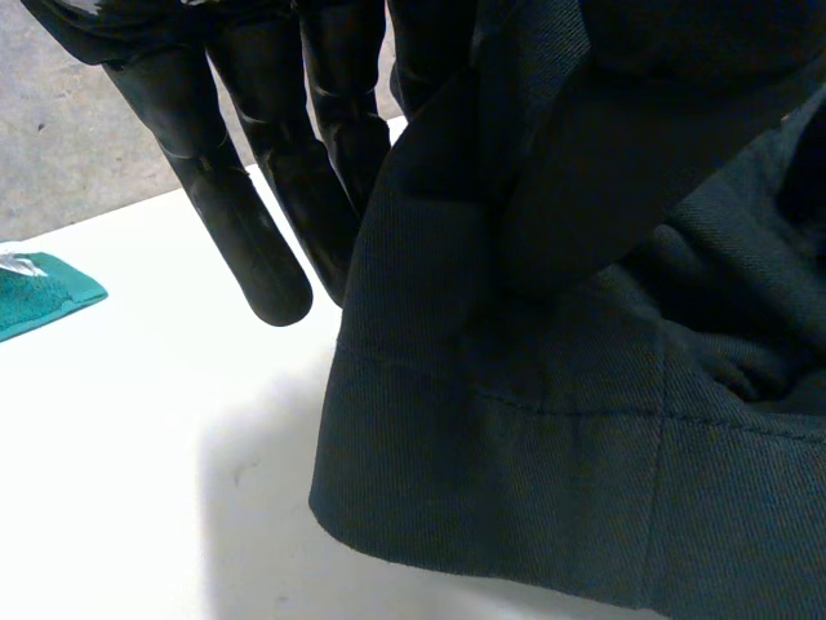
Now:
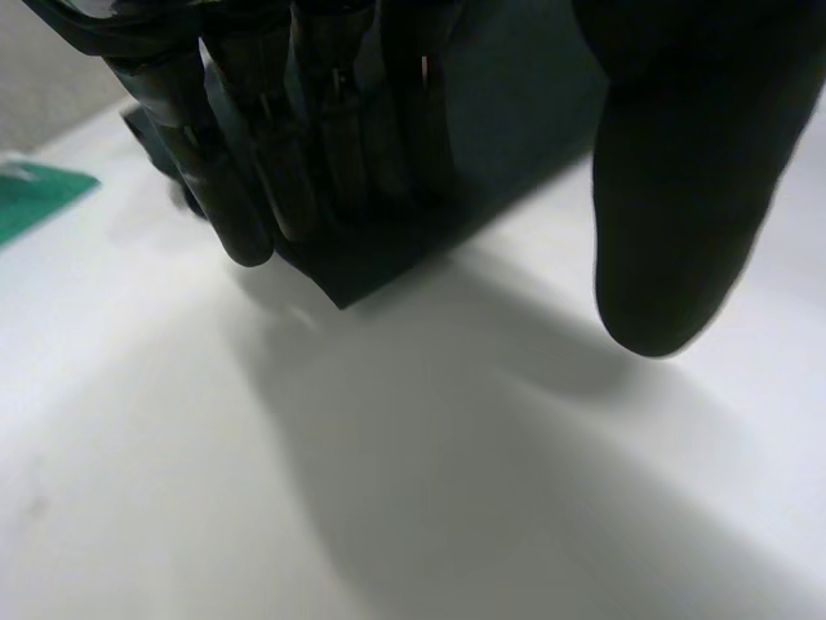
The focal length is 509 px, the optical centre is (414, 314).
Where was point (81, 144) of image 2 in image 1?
[110, 233]
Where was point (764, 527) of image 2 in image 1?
out of view
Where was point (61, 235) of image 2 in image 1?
[37, 361]
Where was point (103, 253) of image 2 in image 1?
[75, 412]
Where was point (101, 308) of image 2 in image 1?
[36, 519]
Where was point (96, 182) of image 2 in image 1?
[104, 294]
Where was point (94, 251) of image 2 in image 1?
[66, 403]
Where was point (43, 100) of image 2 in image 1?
[86, 179]
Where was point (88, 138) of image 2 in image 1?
[118, 228]
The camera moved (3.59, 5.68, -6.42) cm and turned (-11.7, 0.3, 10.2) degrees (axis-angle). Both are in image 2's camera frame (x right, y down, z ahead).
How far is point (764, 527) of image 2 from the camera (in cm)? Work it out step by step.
In image 1: out of view, so can't triangulate
Depth ≈ 11.9 cm
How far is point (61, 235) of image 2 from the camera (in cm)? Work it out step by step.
In image 1: (37, 361)
Lens distortion: small
With the camera's turn undone = (37, 361) rotated by (11.7, -0.3, -10.2) degrees = (42, 323)
Parallax in y = 323 − 235 = 88 px
Pixels from centre = 323 − 314 = 9 px
Depth = (focal length × move down − pixels from centre × move ahead) / parallax = (509 × 5.68 − 9 × (-6.42)) / 88 = (2891.12 − (-57.78)) / 88 = 2948.9 / 88 = 33.5 cm
